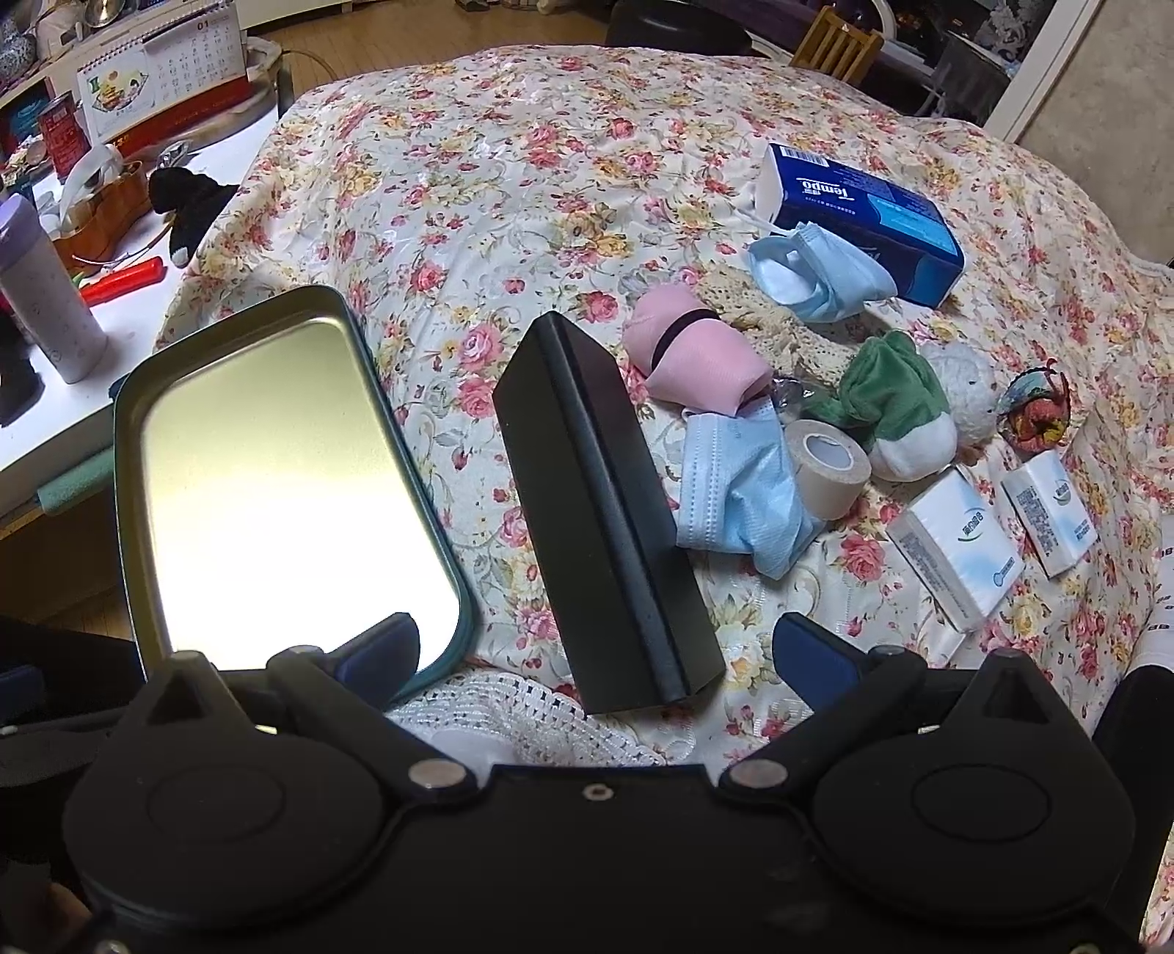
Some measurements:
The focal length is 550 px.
**Question:** If x were measured leftward from the right edge, which of the tape roll and the image centre would have the higher x, the object or the centre? Answer in JSON.
**Answer:** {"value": "the centre"}

**Question:** Would a small pan to the left move the tray seen at (279, 470) closer to the edge of the picture? Answer in JSON.
**Answer:** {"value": "no"}

